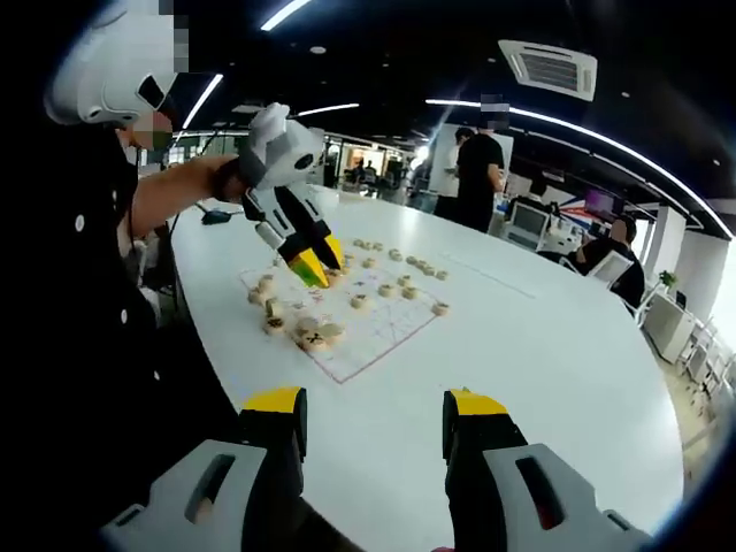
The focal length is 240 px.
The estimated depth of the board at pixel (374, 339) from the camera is 0.3 metres.
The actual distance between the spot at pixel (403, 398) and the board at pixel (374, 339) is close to 0.1 metres.
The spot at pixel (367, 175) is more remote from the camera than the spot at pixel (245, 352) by 5.2 metres.
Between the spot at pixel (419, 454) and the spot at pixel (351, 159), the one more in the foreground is the spot at pixel (419, 454).
